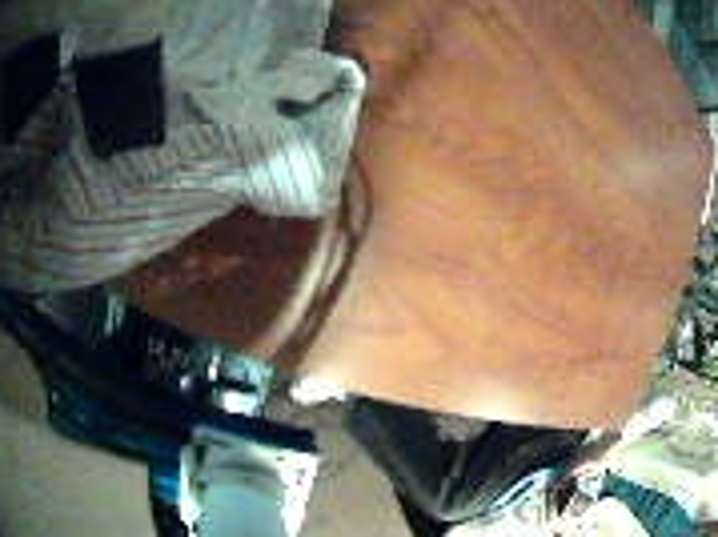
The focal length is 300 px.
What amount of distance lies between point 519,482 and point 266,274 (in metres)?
0.686

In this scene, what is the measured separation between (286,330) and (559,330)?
0.266 m

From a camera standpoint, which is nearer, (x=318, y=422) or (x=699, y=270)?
(x=699, y=270)

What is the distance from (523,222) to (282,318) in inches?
8.49

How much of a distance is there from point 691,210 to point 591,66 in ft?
1.089

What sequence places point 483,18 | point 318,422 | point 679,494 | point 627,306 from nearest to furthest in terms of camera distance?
1. point 483,18
2. point 627,306
3. point 679,494
4. point 318,422

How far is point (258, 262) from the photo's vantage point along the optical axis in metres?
0.215

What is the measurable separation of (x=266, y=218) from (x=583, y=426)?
45.4 cm

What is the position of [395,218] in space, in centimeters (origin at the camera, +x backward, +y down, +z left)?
(-22.3, -3.7, -2.5)

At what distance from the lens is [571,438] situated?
0.539 meters

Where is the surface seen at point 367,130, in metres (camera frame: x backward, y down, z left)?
(-0.209, -0.099, -0.001)

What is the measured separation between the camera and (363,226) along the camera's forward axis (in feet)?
0.724

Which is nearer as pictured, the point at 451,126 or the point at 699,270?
the point at 451,126

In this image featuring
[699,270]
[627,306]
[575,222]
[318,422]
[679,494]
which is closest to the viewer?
[575,222]

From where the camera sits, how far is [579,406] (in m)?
0.297

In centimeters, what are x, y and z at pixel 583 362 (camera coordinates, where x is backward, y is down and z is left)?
(-28.5, 12.1, -26.1)

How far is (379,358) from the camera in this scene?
240 mm

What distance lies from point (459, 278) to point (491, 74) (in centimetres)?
18.2

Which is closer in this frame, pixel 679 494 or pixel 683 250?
pixel 683 250

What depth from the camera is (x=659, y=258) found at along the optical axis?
285 millimetres

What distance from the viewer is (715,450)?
1.015 feet

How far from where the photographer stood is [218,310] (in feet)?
0.708

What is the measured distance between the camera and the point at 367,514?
1.169 metres
